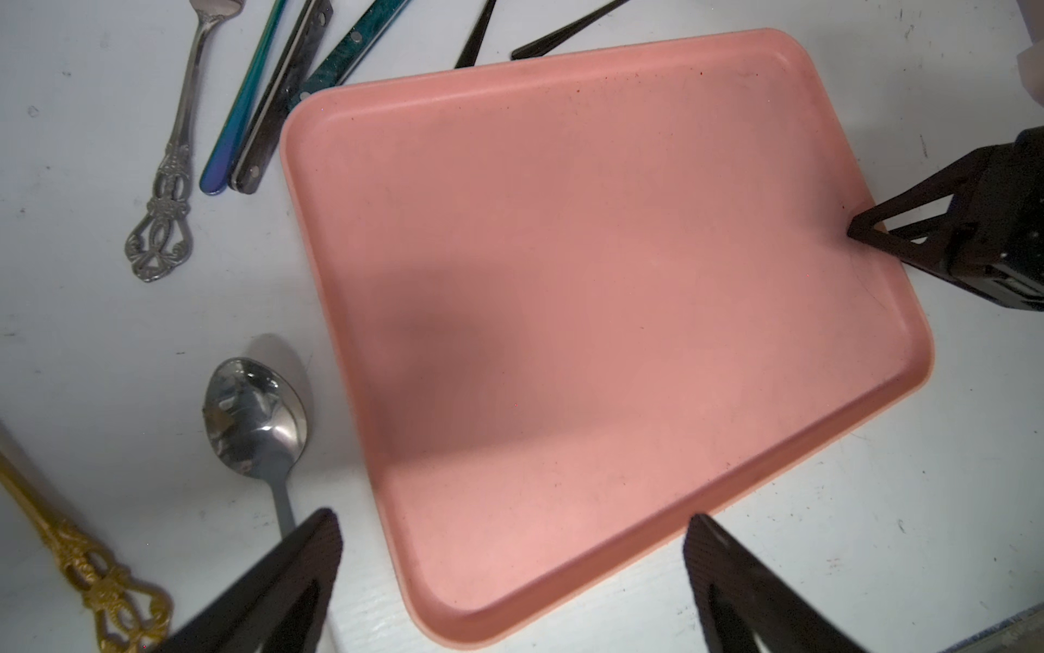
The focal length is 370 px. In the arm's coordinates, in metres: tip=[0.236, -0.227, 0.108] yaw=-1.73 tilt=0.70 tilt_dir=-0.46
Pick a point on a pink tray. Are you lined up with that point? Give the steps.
Pink tray: pixel (614, 318)
Going straight down, the gripper lands at: (470, 463)
Offset right in the image ~ 0.084 m
Offset up in the image ~ 0.074 m
Image right, in the arm's axes = (cos(yaw), sin(yaw)) = (cos(-1.73), sin(-1.73)) = (-0.159, -0.987)
Image up, in the arm's axes = (-sin(yaw), cos(yaw)) = (0.987, -0.159)
Move = offset right * image right + offset up * image up = 0.084 * (-0.159, -0.987) + 0.074 * (0.987, -0.159) = (0.060, -0.095) m
Goal = tip + move = (0.236, -0.227) + (0.060, -0.095) = (0.296, -0.322) m
Length of the move = sqrt(0.060**2 + (-0.095)**2) = 0.112 m
Lined up (within 0.02 m)? 0.112 >= 0.02, so no
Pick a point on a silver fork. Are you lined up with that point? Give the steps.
Silver fork: pixel (161, 250)
Going straight down, the gripper lands at: (470, 463)
Offset right in the image ~ -0.149 m
Offset up in the image ~ 0.096 m
Image right, in the arm's axes = (cos(yaw), sin(yaw)) = (cos(-1.73), sin(-1.73)) = (-0.159, -0.987)
Image up, in the arm's axes = (-sin(yaw), cos(yaw)) = (0.987, -0.159)
Move = offset right * image right + offset up * image up = -0.149 * (-0.159, -0.987) + 0.096 * (0.987, -0.159) = (0.118, 0.132) m
Goal = tip + move = (0.236, -0.227) + (0.118, 0.132) = (0.354, -0.095) m
Length of the move = sqrt(0.118**2 + 0.132**2) = 0.177 m
Lined up (within 0.02 m)? 0.177 >= 0.02, so no
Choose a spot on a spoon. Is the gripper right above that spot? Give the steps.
Spoon: pixel (255, 418)
Going straight down, the gripper lands at: (470, 463)
Offset right in the image ~ -0.096 m
Offset up in the image ~ 0.023 m
Image right, in the arm's axes = (cos(yaw), sin(yaw)) = (cos(-1.73), sin(-1.73)) = (-0.159, -0.987)
Image up, in the arm's axes = (-sin(yaw), cos(yaw)) = (0.987, -0.159)
Move = offset right * image right + offset up * image up = -0.096 * (-0.159, -0.987) + 0.023 * (0.987, -0.159) = (0.038, 0.091) m
Goal = tip + move = (0.236, -0.227) + (0.038, 0.091) = (0.274, -0.136) m
Length of the move = sqrt(0.038**2 + 0.091**2) = 0.099 m
Lined up (within 0.02 m)? 0.099 >= 0.02, so no
